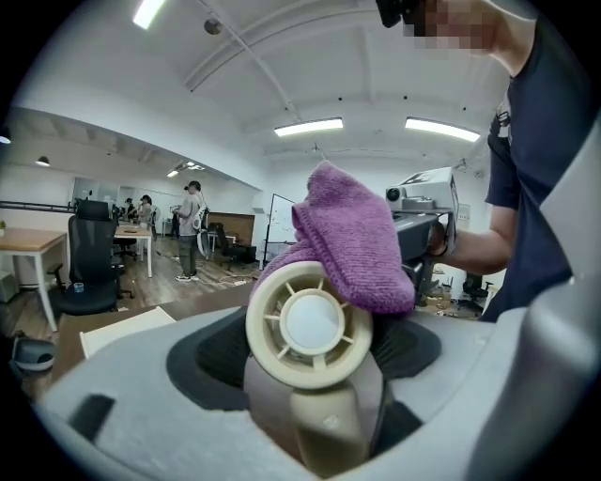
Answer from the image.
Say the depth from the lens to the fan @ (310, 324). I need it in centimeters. 6.8 cm
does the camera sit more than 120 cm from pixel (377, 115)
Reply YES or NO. YES
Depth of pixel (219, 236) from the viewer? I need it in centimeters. 312.5 cm
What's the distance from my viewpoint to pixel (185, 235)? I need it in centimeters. 195.3 cm
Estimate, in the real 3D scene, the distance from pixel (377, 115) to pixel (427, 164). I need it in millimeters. 1681 mm
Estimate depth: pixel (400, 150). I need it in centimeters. 243.3 cm
